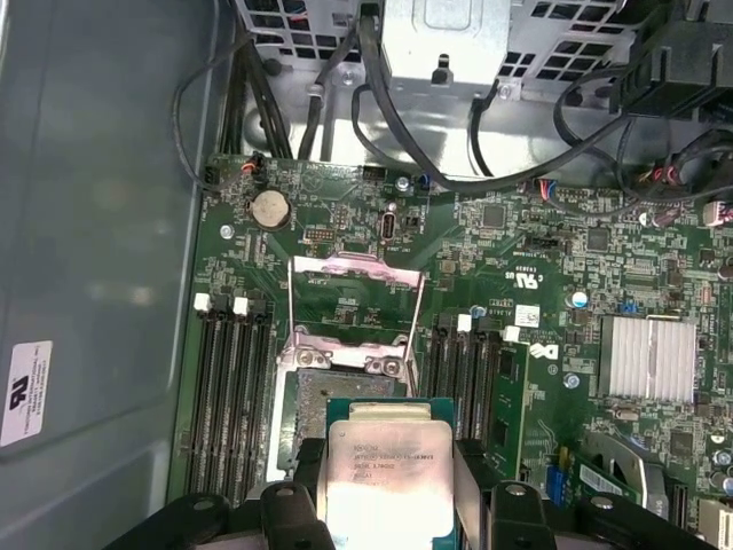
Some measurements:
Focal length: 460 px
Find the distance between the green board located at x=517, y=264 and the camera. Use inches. roughly 9.8 in
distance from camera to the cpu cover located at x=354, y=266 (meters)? roughly 0.249 m
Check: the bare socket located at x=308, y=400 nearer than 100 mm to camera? no
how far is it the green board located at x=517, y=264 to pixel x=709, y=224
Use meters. roughly 0.108 m
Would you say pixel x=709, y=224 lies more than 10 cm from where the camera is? yes
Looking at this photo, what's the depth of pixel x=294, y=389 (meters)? roughly 0.243 m
